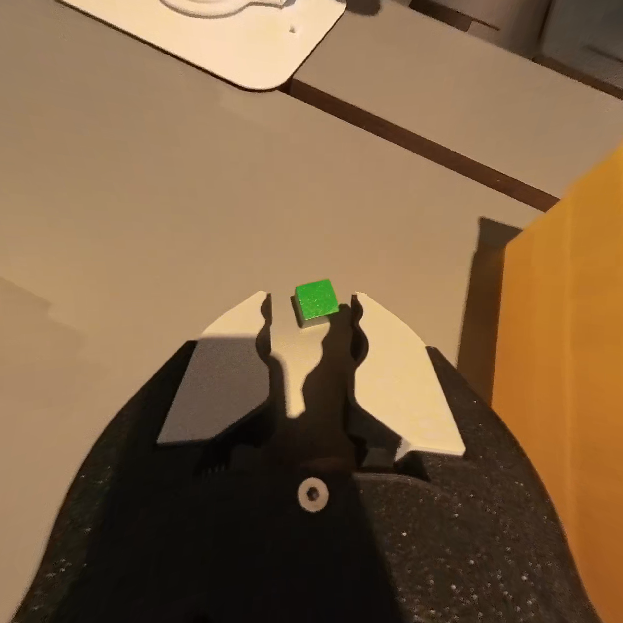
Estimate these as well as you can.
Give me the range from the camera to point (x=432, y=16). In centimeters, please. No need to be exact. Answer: around 104 centimeters
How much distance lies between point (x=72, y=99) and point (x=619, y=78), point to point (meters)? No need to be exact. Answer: around 1.67 meters
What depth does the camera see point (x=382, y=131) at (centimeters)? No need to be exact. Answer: around 21 centimeters
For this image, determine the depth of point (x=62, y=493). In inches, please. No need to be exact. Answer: around 5 inches
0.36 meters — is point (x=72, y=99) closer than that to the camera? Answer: yes
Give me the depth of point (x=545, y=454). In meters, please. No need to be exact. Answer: around 0.11 meters
